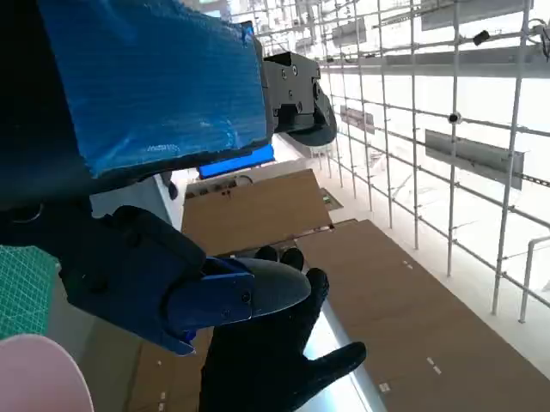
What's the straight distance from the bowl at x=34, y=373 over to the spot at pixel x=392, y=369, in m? About 1.97 m.
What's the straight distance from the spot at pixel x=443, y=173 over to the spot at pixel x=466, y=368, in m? About 1.83 m.
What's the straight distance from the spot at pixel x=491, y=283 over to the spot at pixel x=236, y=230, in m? About 2.22 m.
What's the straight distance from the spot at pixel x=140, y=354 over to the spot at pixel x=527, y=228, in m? About 2.95 m.
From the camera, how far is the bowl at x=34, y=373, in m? About 0.31 m.
